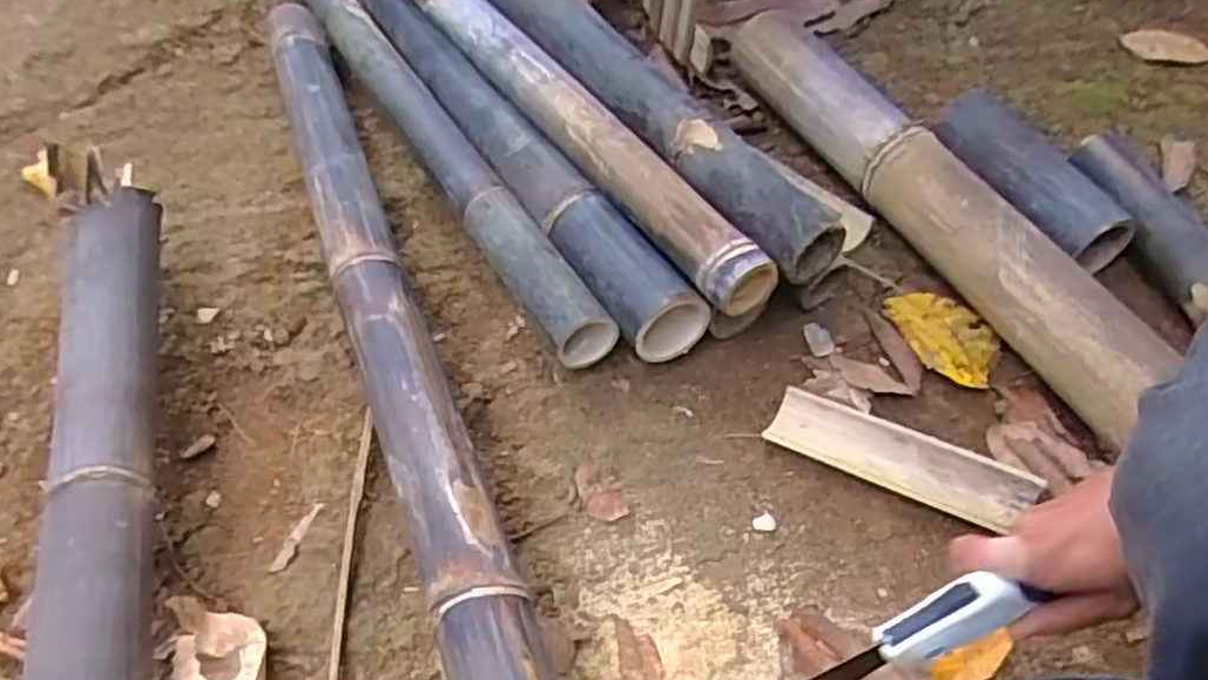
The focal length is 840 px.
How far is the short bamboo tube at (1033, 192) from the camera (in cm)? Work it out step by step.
Edges: (949, 103), (1121, 253)
Physical span ~ 22.5 cm
Span in pixels = sqrt((1121 - 949)**2 + (253 - 103)**2) = 228 px
Depth = focal length * physical span / span in pixels = 840 * 22.5 / 228 = 82.9 cm
